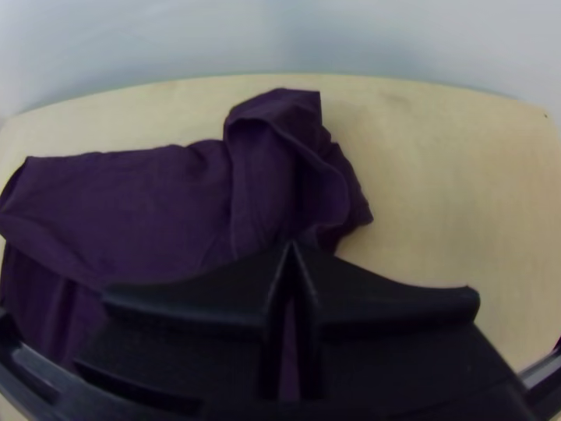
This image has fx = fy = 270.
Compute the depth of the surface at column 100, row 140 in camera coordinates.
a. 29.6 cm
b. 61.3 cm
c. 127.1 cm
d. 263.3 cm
a
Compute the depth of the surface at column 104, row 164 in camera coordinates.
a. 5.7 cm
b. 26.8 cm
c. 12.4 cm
b
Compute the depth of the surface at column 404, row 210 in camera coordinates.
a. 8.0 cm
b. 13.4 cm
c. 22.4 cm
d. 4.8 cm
c
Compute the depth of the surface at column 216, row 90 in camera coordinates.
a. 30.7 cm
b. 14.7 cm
a
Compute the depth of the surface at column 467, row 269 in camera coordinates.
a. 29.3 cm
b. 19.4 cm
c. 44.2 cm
b
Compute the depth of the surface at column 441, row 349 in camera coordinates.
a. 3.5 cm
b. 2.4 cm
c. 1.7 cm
a
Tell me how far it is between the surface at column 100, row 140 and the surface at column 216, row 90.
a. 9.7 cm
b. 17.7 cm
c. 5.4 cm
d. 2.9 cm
b
